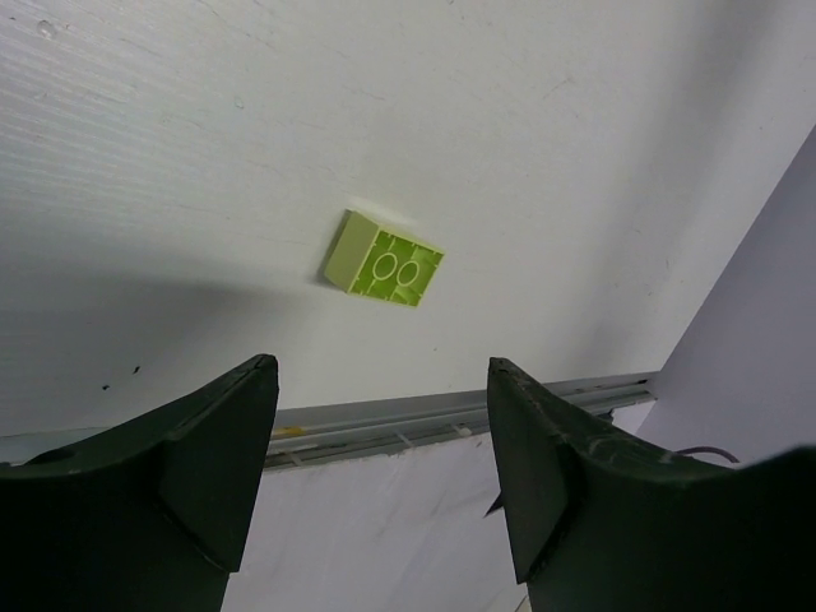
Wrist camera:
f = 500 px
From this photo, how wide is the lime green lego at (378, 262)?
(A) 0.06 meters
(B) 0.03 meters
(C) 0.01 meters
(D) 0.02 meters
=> B
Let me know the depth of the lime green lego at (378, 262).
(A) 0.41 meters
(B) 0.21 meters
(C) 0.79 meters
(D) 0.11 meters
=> B
